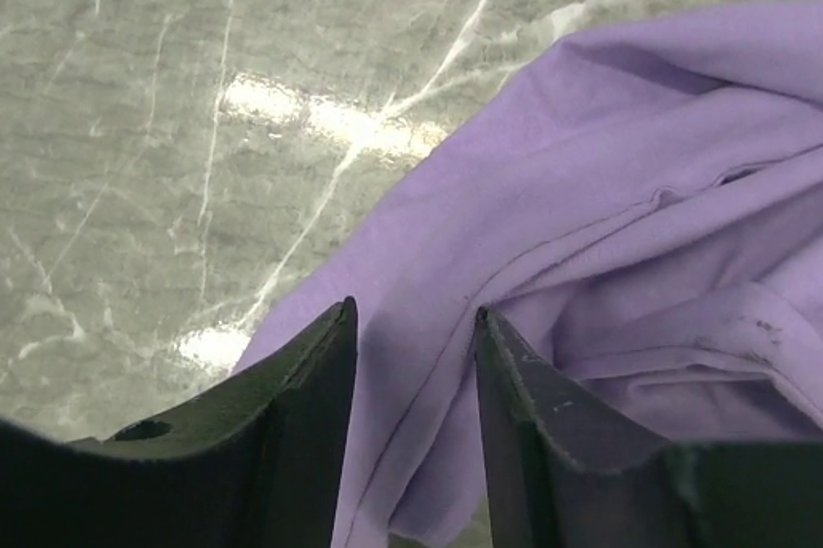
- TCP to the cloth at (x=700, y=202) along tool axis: 4.4 centimetres
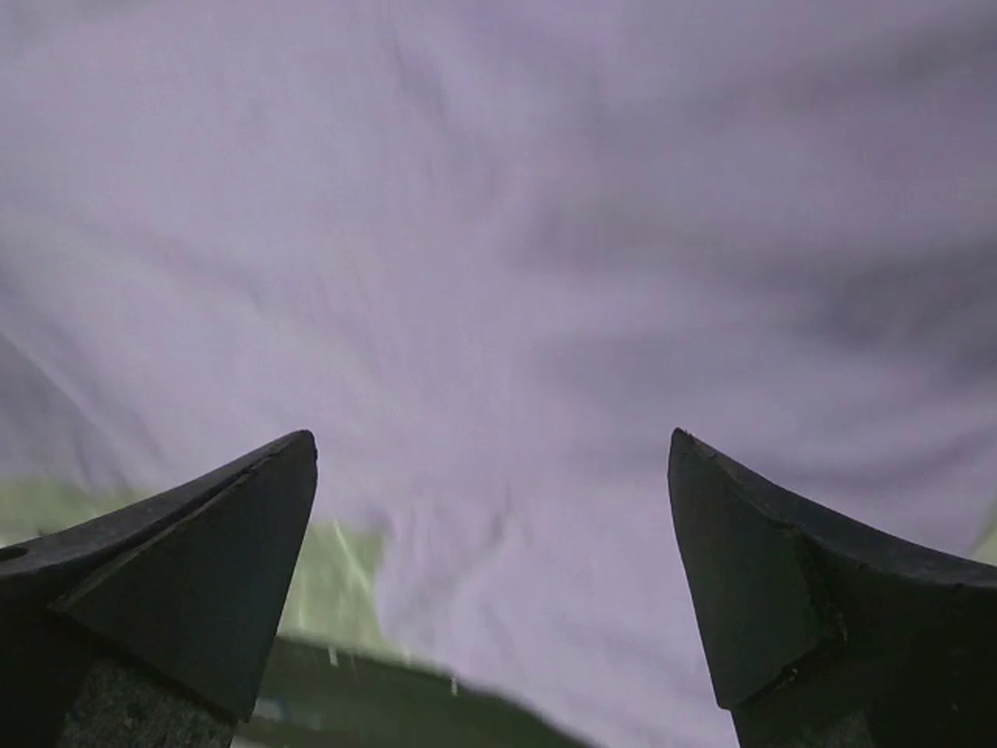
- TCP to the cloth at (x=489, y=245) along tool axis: 8.4 centimetres
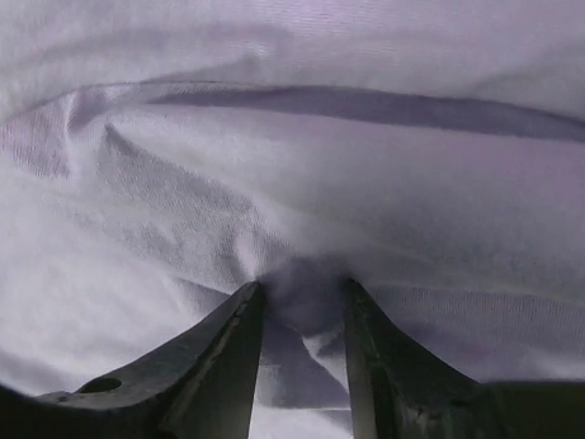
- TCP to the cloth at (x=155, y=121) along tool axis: 3.2 centimetres
